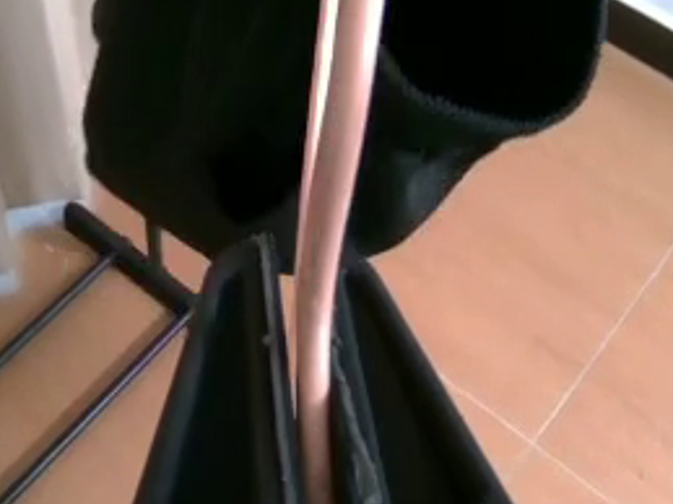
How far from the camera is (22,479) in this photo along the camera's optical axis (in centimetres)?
113.6

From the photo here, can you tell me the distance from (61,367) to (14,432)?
0.397 ft

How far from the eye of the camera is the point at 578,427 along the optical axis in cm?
132.3

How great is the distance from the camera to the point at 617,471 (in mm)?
1295

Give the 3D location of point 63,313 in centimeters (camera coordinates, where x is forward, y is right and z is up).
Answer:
(130.0, -43.2, -9.6)

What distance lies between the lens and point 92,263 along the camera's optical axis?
1.356 metres

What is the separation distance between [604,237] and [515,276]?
0.186 m

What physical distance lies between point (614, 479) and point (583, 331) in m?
0.245

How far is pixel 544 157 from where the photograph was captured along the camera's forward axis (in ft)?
5.270

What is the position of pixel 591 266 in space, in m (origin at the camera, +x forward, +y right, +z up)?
(1.492, 0.419, -0.027)

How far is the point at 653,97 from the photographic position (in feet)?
5.672

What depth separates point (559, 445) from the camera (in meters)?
1.302

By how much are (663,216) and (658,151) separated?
0.488 ft

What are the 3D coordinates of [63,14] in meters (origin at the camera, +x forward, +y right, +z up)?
(1.071, -0.350, 0.304)

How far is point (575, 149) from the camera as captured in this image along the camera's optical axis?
5.348 ft

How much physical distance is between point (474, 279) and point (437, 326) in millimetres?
117

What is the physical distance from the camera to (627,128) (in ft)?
5.502
